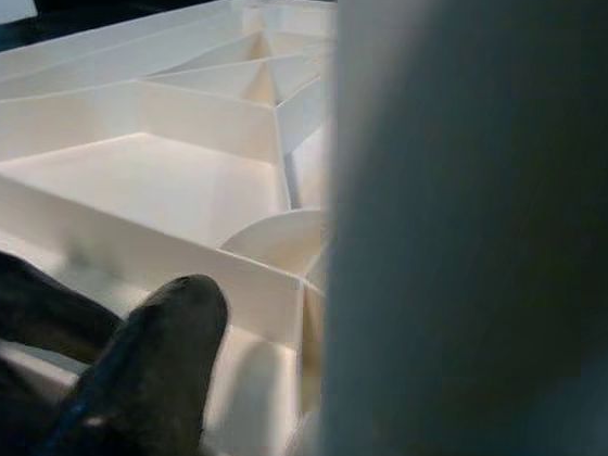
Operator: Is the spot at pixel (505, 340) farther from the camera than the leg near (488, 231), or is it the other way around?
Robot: spot at pixel (505, 340)
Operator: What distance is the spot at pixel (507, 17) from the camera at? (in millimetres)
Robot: 67
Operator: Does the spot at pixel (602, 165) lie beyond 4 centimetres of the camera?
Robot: yes
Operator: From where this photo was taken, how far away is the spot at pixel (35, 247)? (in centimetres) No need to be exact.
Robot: 18
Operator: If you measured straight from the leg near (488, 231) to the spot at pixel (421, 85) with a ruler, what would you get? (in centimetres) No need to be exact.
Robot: 2
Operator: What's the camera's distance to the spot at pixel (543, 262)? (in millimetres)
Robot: 73
